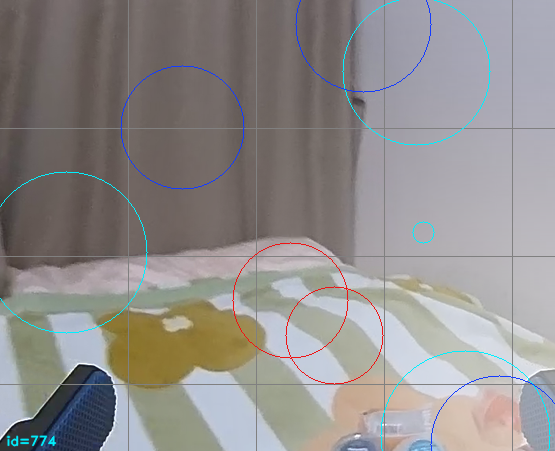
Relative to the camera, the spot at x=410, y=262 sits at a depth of 102.5 cm.
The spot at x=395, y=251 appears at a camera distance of 106.4 cm.
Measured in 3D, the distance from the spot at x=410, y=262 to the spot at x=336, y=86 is 43.6 cm.
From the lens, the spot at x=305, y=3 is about 103.6 cm away.
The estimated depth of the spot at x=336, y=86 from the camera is 108.4 cm.
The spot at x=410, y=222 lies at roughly 101.3 cm from the camera.
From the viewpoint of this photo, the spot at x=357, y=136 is 112.9 cm away.
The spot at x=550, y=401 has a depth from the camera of 8.5 cm.
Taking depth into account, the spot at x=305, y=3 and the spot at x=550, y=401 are 109.9 cm apart.
